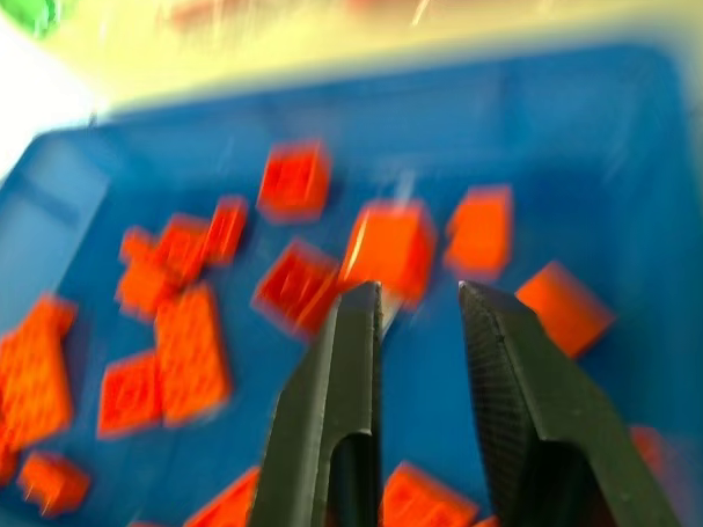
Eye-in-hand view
<question>Depth to pixel (51, 515), please. Answer in a sentence.</question>
<answer>That's 204 millimetres.</answer>
<question>Please tell me whether pixel (199, 22) or pixel (140, 498) is farther from the camera. Answer in a sentence.</question>
<answer>Pixel (199, 22) is further.</answer>
<question>Find the depth of pixel (77, 505). Tell me briefly.</question>
<answer>Depth: 204 millimetres.</answer>
<question>What's the depth of pixel (182, 447) in this frame? Tell me briefly.</question>
<answer>197 millimetres from the camera.</answer>
<question>i need the depth for pixel (461, 165)
Answer in a sentence.</question>
<answer>I'd estimate 206 millimetres.</answer>
